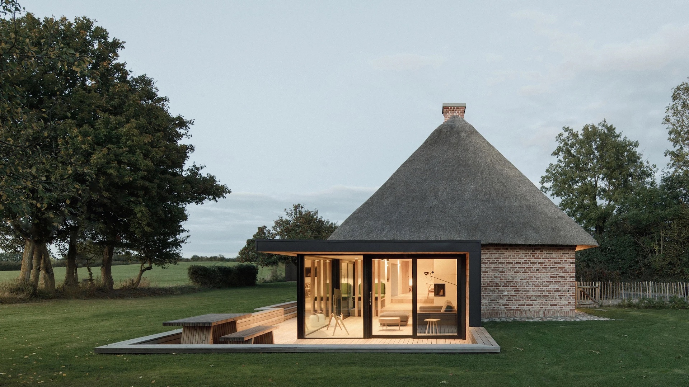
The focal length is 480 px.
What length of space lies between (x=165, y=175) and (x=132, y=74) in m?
6.04

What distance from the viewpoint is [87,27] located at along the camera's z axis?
23016 millimetres

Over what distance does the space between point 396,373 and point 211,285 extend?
94.5 feet

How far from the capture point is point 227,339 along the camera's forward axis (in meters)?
9.60

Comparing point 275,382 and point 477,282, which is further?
point 477,282

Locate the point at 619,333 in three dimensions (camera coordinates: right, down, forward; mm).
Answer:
(6597, 3365, 11578)

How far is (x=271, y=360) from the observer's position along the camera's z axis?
848 centimetres

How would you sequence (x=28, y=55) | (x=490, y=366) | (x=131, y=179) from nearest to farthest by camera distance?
(x=28, y=55) < (x=490, y=366) < (x=131, y=179)

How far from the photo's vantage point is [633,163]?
33.9 meters

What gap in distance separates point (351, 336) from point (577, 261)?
2196 cm

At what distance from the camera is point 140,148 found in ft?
71.9

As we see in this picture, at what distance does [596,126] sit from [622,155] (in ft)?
8.84

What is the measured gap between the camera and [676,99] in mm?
28031

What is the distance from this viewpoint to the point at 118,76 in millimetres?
24531

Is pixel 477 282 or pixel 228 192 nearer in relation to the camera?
pixel 477 282

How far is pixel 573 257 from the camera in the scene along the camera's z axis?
594 inches

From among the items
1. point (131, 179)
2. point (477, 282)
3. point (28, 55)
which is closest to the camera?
point (28, 55)

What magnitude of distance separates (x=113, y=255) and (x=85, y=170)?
27.4 meters

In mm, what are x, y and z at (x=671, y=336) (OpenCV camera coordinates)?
(7588, 3317, 11211)

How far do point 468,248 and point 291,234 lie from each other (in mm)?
27682

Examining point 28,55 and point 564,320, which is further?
point 564,320

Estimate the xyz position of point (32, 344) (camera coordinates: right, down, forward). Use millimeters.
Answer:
(-6842, 3321, 10586)

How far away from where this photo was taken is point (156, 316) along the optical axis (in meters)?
16.2
